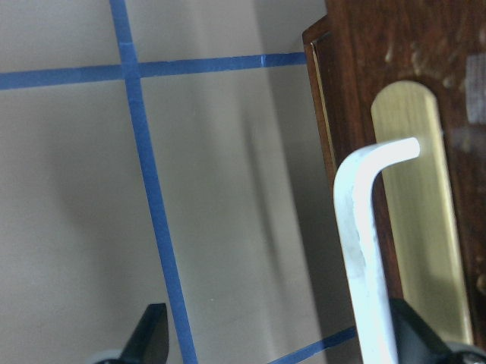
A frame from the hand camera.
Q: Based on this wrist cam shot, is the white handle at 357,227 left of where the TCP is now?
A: No.
